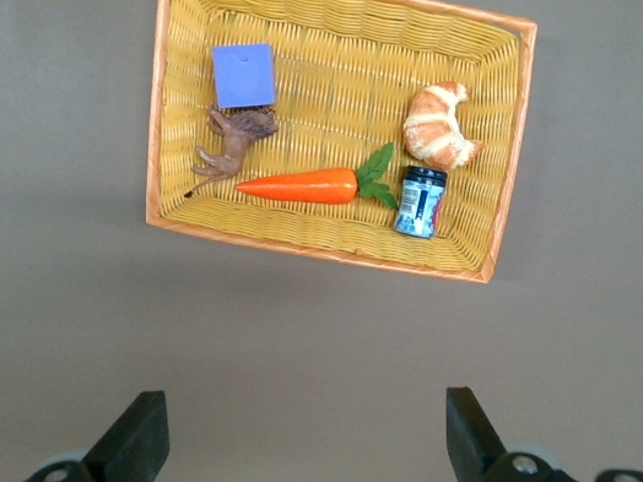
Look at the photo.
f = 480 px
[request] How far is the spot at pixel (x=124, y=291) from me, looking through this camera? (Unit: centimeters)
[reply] The depth is 60.0 centimeters.
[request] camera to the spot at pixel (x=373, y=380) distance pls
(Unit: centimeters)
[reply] 61.5 centimeters from the camera.
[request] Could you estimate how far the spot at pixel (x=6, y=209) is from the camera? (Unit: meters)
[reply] That's 0.585 meters.
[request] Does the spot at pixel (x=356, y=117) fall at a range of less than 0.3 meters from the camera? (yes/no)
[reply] no
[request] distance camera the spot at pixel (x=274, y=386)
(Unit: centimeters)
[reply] It's roughly 61.8 centimeters from the lens.
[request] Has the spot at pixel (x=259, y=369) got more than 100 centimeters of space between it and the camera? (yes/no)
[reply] no
